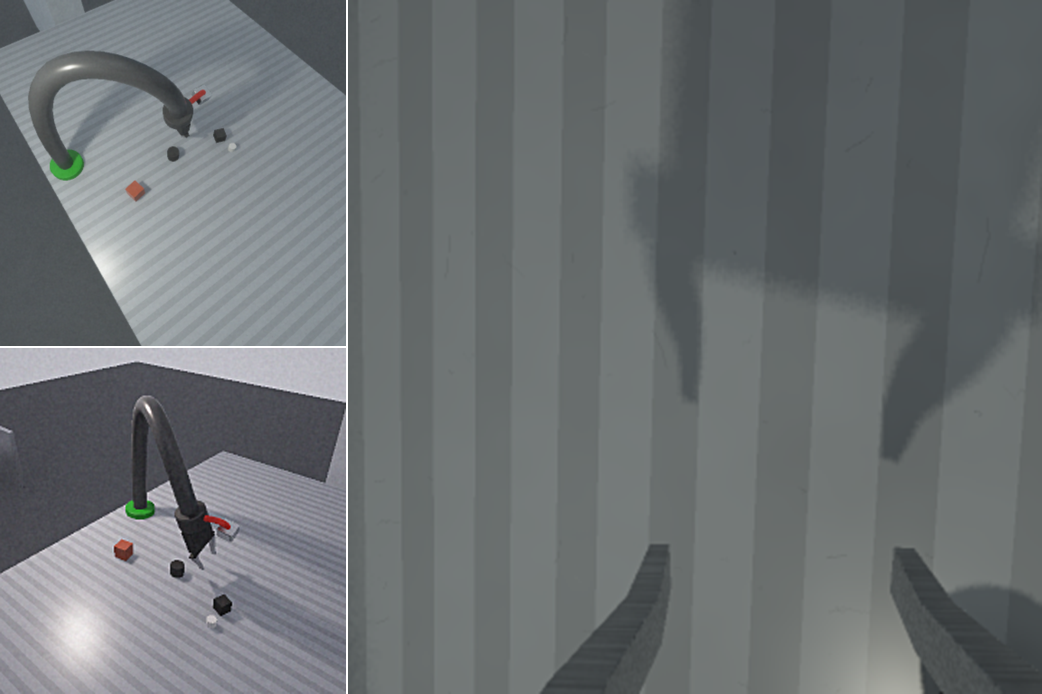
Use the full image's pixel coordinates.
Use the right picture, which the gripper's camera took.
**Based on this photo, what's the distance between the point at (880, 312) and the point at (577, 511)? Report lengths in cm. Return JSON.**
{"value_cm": 11.3}

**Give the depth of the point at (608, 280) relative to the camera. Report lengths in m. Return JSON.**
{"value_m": 0.165}

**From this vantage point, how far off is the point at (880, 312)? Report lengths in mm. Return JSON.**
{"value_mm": 139}

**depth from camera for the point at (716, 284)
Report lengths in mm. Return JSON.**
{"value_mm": 153}

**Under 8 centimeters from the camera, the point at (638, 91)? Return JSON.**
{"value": false}

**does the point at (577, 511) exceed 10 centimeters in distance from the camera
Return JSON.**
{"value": true}

